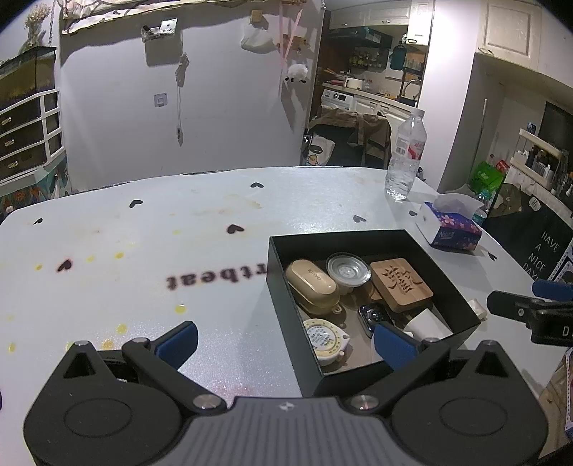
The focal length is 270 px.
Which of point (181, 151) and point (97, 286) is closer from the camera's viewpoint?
point (97, 286)

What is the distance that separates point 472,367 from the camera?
66mm

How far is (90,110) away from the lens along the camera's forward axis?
2.489 ft

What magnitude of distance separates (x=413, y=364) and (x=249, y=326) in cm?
23.3

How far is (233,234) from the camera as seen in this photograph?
0.415 meters

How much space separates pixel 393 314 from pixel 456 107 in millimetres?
1791

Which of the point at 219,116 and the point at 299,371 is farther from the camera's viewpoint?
the point at 219,116

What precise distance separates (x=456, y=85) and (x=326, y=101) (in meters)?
1.800

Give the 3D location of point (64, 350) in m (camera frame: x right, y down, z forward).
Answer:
(-0.255, 0.102, 0.215)

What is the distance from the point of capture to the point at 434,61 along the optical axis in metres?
1.314

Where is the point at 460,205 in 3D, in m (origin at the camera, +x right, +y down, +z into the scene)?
(0.343, -0.110, 0.439)

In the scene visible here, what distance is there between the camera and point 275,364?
0.840ft

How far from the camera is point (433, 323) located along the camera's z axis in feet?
0.906

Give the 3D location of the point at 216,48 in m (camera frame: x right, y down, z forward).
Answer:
(-0.285, -0.864, 0.803)

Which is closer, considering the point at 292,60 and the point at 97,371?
the point at 97,371

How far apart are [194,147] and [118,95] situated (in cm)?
43.6

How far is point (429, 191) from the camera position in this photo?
2.225 feet

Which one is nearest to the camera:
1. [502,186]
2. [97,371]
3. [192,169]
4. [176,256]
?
[97,371]

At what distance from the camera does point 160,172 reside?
1072mm

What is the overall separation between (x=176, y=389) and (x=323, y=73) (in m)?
3.584

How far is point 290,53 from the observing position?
2.939 ft

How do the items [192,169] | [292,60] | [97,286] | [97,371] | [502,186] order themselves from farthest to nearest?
[502,186], [192,169], [292,60], [97,286], [97,371]

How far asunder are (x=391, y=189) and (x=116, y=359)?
64.3 cm
